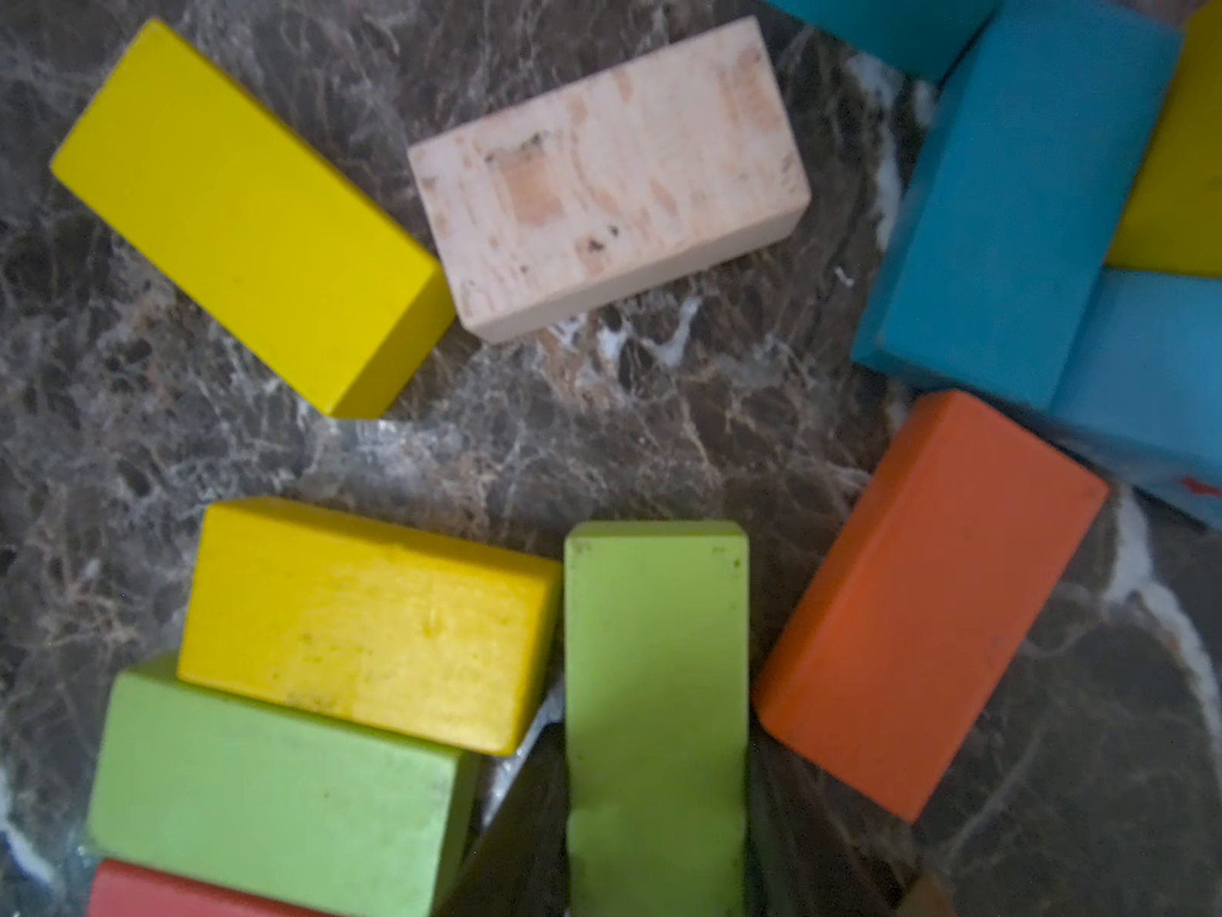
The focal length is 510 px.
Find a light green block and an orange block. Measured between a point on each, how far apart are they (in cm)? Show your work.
Light green block: at (656, 635), depth ≈ 8.2 cm
Orange block: at (930, 602), depth ≈ 8.1 cm
Offset across the image ≈ 4.4 cm
Depth offset = 8.2 - 8.1 = 0.1 cm
Distance = √(offset across the image² + depth offset²) = √(4.4² + 0.1²) = 4.4 cm
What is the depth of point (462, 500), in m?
0.099
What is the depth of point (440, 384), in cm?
9.8
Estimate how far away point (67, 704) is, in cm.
10.2
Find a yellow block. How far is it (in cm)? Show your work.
Location: (366, 619)
Edge pixels: (193, 584), (546, 662)
Size in pixels = √((546 - 193)² + (662 - 584)²) = 362 px
Physical size ≈ 6.1 cm
Depth = focal length × physical size / size in pixels = 510 × 6.1 / 362 = 8.6 cm
